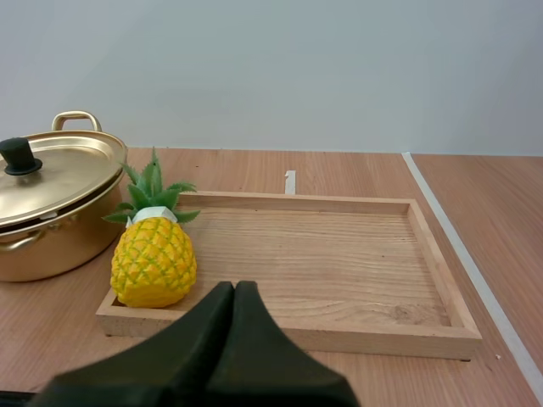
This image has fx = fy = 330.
<question>Please report the distance between the lens and the pineapple seen at column 154, row 262. Give it in m. Answer in a sentence.</question>
<answer>In this image, the depth of the pineapple seen at column 154, row 262 is roughly 0.217 m.</answer>
<question>How far is the tray seen at column 339, row 255 from where the picture was taken in m? Answer in a sentence.</question>
<answer>Relative to the camera, the tray seen at column 339, row 255 sits at a depth of 0.294 m.</answer>
<question>Give me the depth of the spot at pixel column 499, row 192. Give it in m. Answer in a sentence.</question>
<answer>The depth of the spot at pixel column 499, row 192 is 0.388 m.</answer>
<question>What is the distance between the camera and the spot at pixel column 138, row 24 in m? Answer in a sentence.</question>
<answer>The spot at pixel column 138, row 24 is at a depth of 0.395 m.</answer>
<question>Estimate depth: the spot at pixel column 308, row 80. Give it in m. Answer in a sentence.</question>
<answer>In camera coordinates, the spot at pixel column 308, row 80 has a depth of 0.423 m.</answer>
<question>How far is the spot at pixel column 292, row 107 from where the picture was taken in m? Answer in a sentence.</question>
<answer>From the viewpoint of this photo, the spot at pixel column 292, row 107 is 0.445 m away.</answer>
<question>Which is farther away in this picture, the spot at pixel column 201, row 36 or the spot at pixel column 53, row 322? Answer in a sentence.</question>
<answer>Of the spot at pixel column 201, row 36 and the spot at pixel column 53, row 322, the more distant from the viewpoint is the spot at pixel column 201, row 36.</answer>
